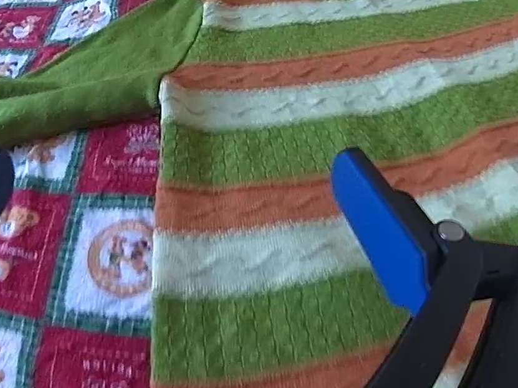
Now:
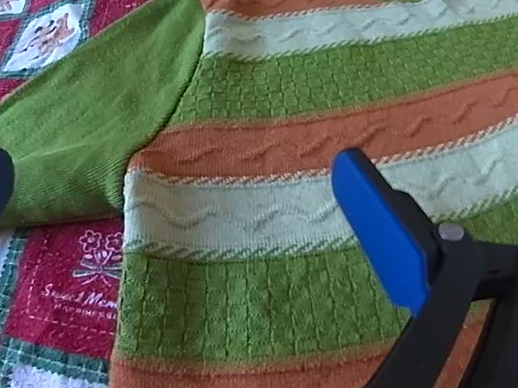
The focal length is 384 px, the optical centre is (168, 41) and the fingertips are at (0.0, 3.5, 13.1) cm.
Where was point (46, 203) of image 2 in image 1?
[106, 105]
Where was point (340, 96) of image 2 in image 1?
[289, 50]
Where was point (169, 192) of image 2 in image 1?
[187, 96]
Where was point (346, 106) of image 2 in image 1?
[293, 56]
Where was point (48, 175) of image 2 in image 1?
[105, 91]
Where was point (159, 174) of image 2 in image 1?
[180, 86]
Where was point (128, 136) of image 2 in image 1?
[156, 70]
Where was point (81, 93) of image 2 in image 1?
[119, 49]
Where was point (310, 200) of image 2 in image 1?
[271, 102]
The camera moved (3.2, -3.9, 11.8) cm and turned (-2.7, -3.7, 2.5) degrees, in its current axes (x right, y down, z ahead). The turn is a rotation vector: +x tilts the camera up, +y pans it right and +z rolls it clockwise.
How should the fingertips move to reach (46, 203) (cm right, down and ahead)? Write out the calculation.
Same point in image 1: (106, 105)
Lens distortion: too large to triangulate
Estimated depth ≈ 16.2 cm
Right of the camera ≈ -5.7 cm
Down from the camera ≈ 7.6 cm
Offset = (right, down, depth) − fingertips = (-5.7, 7.6, 16.2) − (0.0, 3.5, 13.1) = (-5.7, 4.1, 3.1) cm
If I closed now, would that point be between the fingertips? no
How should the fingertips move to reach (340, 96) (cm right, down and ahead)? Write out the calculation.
Same point in image 1: (289, 50)
Lens distortion: large, but it mostly cancels out here
Corrected for the turn = (289, 50) rotated by (2.7, 3.7, -2.5) degrees = (317, 26)
Disparity in y = 26 − 96 = -70 px
Pixels from centre = 26 − 41 = -15 px
Depth = (focal length × move down − pixels from centre × move ahead) / disparity = (384 × (-3.9) − (-15) × 11.8) / (-70) = (-1497.6 − (-177)) / (-70) = -1320.6 / (-70) = 18.9 cm
Right of the camera ≈ 9.2 cm
Down from the camera ≈ 2.9 cm
Offset = (right, down, depth) − fingertips = (9.2, 2.9, 18.9) − (0.0, 3.5, 13.1) = (9.2, -0.6, 5.8) cm
If I closed now, would that point be between the fingertips? no
